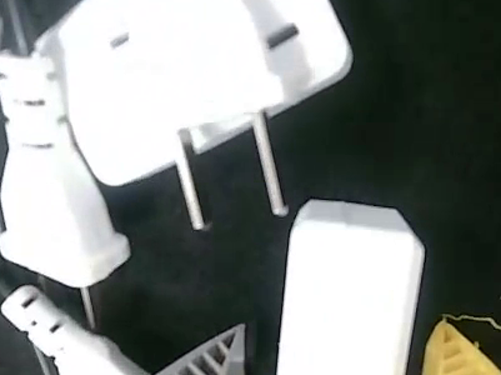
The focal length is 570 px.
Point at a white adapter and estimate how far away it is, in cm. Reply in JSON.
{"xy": [356, 256], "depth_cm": 8.9}
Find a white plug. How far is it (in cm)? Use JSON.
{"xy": [95, 369], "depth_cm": 10.8}
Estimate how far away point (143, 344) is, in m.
0.12
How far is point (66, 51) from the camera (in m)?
0.09
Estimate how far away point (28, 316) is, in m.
0.11
